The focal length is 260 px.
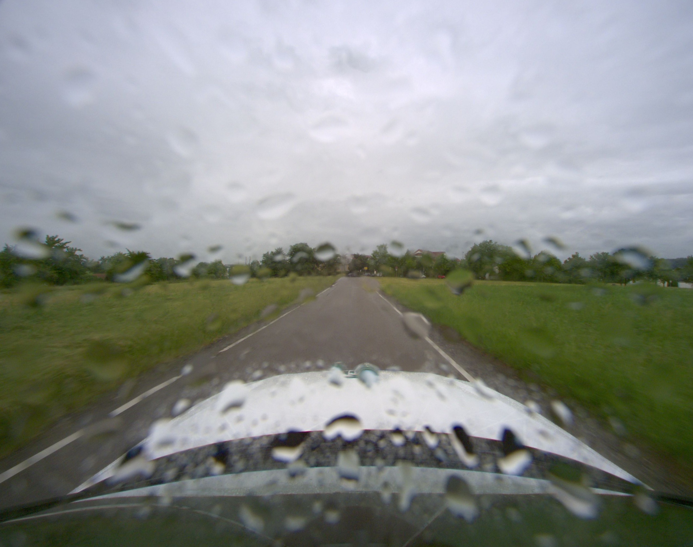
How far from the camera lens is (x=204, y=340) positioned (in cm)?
588

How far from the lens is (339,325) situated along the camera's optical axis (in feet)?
24.7

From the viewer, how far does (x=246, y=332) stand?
22.8ft

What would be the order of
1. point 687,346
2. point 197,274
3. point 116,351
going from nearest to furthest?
1. point 116,351
2. point 687,346
3. point 197,274

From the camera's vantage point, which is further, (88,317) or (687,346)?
(88,317)

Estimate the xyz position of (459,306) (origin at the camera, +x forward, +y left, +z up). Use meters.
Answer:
(8.51, -3.55, -1.11)

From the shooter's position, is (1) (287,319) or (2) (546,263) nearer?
(1) (287,319)

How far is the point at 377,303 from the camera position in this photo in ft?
42.6

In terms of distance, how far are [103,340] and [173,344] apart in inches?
42.5

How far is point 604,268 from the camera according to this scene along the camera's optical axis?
61.2m

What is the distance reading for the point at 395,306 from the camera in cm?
1228

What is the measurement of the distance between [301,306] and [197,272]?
77.4 meters

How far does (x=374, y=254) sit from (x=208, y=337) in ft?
228

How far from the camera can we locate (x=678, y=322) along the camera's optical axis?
579 centimetres

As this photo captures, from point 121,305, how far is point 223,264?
243 feet

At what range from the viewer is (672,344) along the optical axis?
4.42 m

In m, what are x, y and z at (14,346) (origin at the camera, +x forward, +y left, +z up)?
(4.60, 5.99, -1.30)

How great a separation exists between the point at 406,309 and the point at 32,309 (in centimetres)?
1430

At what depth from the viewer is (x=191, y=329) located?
6.03 meters

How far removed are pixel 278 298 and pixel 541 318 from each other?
1049 centimetres

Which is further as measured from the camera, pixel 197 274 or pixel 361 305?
pixel 197 274

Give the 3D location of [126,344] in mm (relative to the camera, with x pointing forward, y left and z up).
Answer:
(4156, 3611, -1146)

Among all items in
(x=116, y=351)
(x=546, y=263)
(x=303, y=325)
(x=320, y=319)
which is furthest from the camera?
(x=546, y=263)
